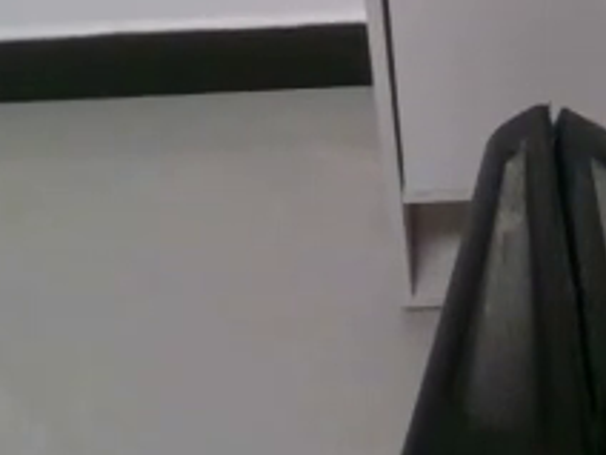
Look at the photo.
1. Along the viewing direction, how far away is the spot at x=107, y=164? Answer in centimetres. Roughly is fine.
Around 75 centimetres.
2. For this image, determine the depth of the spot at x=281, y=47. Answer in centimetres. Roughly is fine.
Around 74 centimetres.
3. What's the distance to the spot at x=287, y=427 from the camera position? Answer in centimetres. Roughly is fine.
Around 61 centimetres.
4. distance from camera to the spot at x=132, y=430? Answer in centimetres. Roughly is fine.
Around 63 centimetres.
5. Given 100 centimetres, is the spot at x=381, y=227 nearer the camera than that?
Yes.
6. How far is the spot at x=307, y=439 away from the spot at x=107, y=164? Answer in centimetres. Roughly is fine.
Around 28 centimetres.
